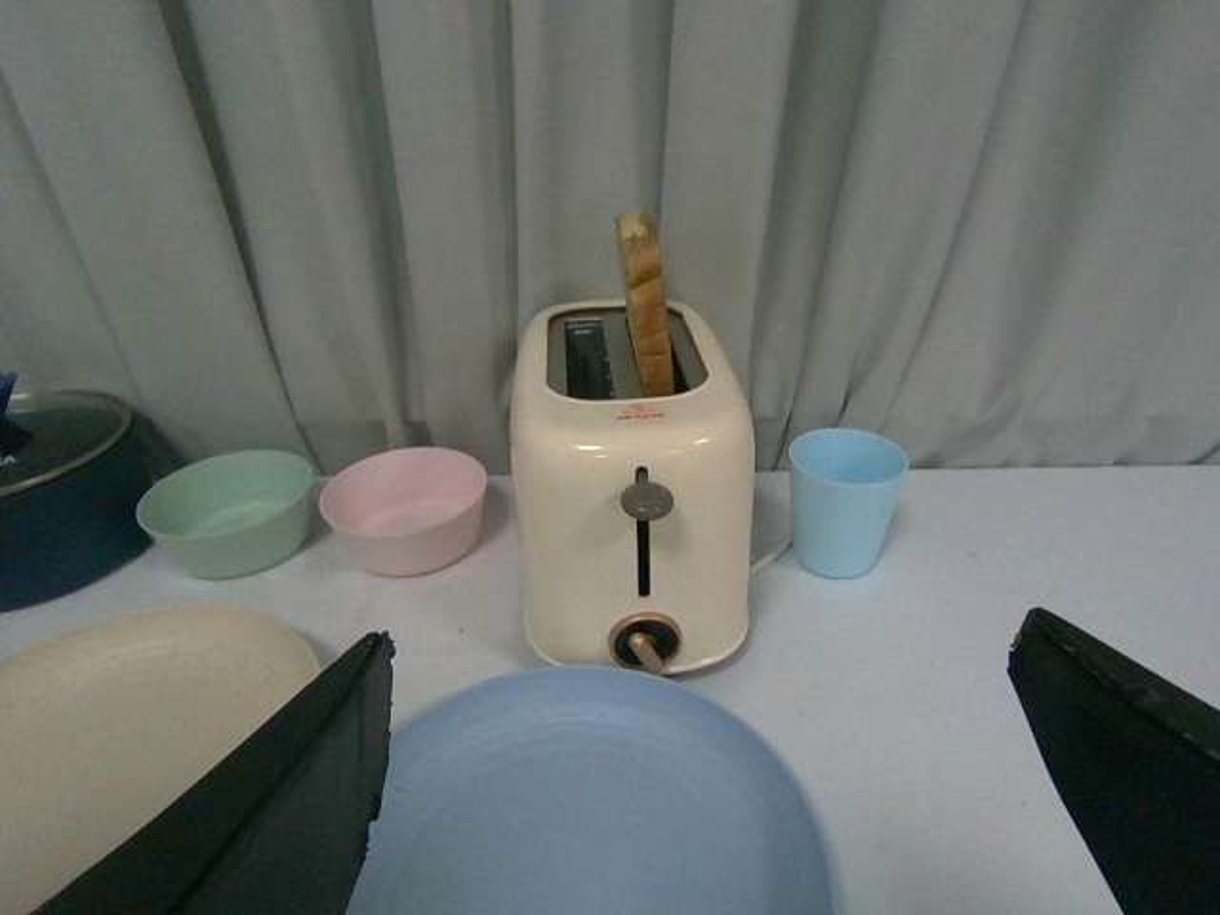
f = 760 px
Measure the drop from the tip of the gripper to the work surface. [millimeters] Roughly 261 millimeters.
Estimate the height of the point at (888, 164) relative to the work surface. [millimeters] Roughly 250 millimeters.
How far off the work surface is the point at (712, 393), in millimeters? Roughly 160 millimeters.
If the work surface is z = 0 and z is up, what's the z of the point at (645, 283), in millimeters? Roughly 208 millimeters.
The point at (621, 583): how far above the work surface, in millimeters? Roughly 82 millimeters.
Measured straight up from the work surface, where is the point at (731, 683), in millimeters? Roughly 0 millimeters.
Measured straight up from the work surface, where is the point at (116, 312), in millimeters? Roughly 160 millimeters.
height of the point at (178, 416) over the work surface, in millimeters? Roughly 70 millimeters.
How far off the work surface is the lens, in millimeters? Roughly 332 millimeters.
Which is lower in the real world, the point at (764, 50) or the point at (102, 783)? The point at (102, 783).
